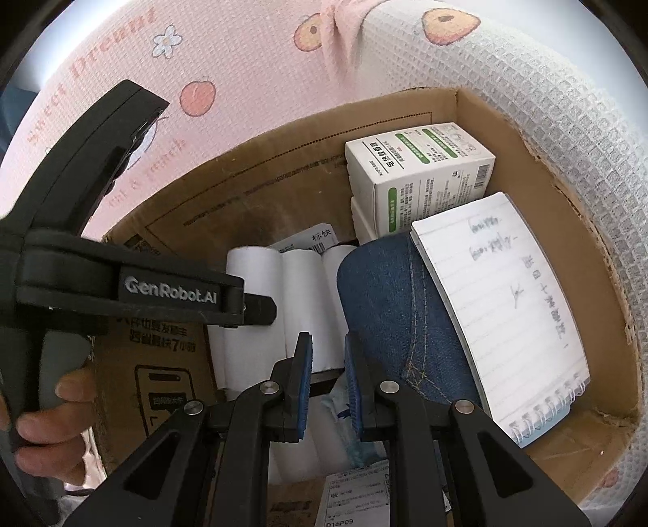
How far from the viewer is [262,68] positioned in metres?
0.185

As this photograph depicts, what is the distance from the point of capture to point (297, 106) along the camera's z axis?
22.2 cm

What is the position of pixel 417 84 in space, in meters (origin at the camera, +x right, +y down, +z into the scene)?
(0.086, -0.175, 0.169)

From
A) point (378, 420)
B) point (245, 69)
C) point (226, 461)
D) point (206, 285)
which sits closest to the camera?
point (226, 461)

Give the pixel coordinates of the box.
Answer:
(259, 187)

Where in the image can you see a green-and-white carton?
(421, 170)

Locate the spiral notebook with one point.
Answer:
(498,300)

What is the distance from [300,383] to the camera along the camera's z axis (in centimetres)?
8.2

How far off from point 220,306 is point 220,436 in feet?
0.206

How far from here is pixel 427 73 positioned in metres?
0.156

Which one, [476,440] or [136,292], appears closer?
[476,440]

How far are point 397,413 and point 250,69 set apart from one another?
298 millimetres

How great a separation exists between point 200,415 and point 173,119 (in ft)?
1.180

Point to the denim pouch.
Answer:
(389,300)

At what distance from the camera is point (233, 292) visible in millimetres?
112

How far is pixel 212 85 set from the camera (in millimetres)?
205

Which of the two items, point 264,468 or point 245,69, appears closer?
point 264,468

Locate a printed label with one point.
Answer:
(352,499)

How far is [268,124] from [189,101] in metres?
0.116

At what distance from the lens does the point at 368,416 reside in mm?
68

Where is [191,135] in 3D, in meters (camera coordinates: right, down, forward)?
(-0.185, -0.192, 0.273)

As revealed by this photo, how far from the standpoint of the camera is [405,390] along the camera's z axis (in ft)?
0.241
